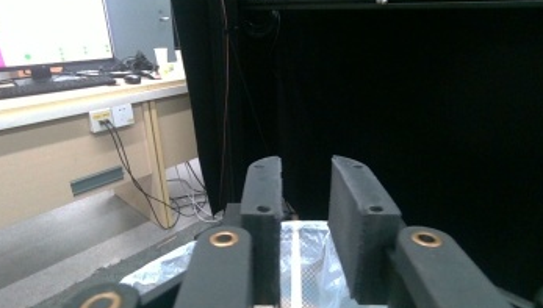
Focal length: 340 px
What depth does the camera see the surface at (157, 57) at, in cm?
190.6
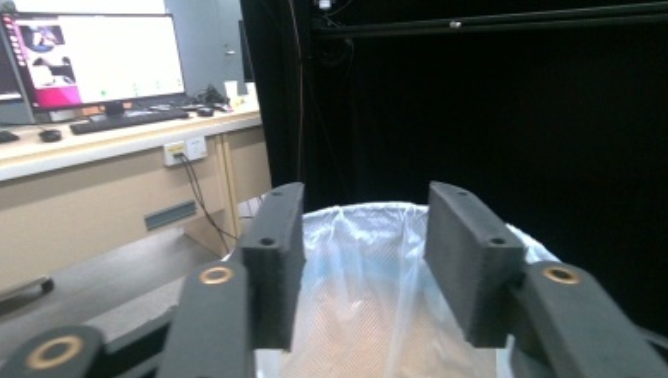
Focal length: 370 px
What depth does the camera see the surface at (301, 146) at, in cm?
146.9
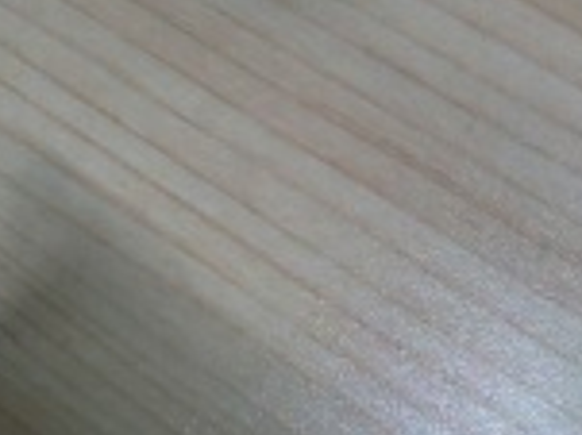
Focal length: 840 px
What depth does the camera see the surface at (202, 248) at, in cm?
10.3
